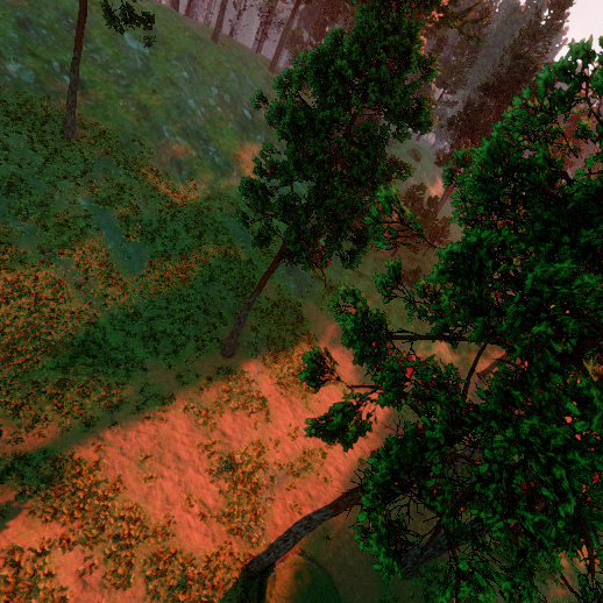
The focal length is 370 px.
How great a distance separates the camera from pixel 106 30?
38900mm

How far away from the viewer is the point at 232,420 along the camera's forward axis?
23976 mm

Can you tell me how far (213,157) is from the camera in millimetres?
40210

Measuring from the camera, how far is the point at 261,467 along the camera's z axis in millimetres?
22337

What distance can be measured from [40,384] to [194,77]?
37.3 metres

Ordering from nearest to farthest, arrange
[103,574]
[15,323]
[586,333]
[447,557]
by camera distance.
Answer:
[586,333], [103,574], [15,323], [447,557]

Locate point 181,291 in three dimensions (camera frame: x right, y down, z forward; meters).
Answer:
(-9.04, -0.64, 28.58)

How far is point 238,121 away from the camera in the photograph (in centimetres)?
4529

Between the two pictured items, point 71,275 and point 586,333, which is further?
point 71,275

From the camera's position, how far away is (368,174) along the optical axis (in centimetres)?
1843

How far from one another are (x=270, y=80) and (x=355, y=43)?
47995 millimetres

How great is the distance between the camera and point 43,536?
52.6 ft

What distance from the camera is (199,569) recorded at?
17.7 metres

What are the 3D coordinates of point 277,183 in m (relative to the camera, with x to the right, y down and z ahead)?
(-2.62, -13.22, 43.36)

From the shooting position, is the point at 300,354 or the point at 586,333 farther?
the point at 300,354

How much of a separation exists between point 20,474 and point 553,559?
21332 millimetres

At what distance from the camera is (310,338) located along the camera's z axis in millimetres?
32841

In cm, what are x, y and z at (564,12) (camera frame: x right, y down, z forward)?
(4490, -4907, 6536)

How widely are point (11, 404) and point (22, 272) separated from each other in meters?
8.59

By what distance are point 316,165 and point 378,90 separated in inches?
161

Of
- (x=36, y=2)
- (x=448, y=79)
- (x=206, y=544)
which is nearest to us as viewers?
(x=206, y=544)

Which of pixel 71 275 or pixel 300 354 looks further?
pixel 300 354

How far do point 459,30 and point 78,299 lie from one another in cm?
5966
